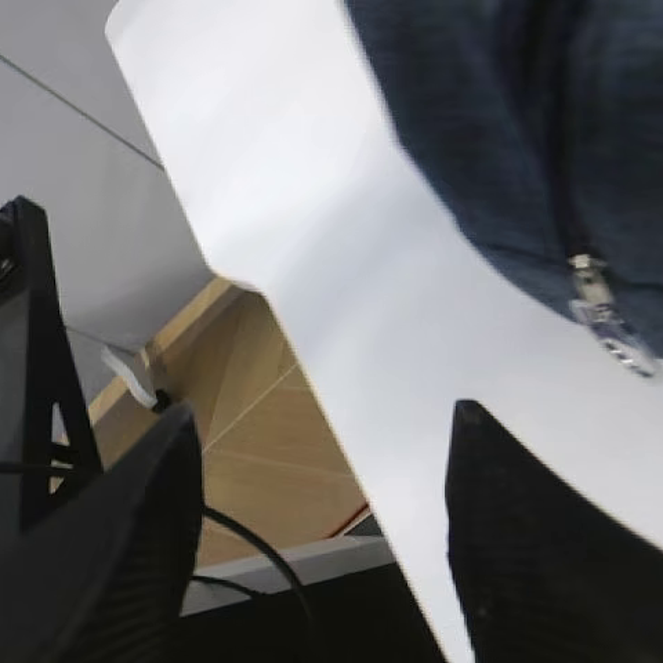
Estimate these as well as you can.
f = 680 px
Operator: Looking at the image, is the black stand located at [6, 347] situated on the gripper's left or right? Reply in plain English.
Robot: Easy: left.
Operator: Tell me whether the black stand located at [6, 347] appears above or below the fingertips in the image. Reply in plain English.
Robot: The black stand located at [6, 347] appears above the fingertips in the image.
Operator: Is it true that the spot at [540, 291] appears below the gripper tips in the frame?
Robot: No.
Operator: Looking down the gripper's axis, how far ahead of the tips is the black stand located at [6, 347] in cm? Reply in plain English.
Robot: Around 33.7 cm to go.
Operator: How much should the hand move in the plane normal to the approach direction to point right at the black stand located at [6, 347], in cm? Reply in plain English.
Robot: You'd move 21.7 cm to the left and 15.5 cm down.
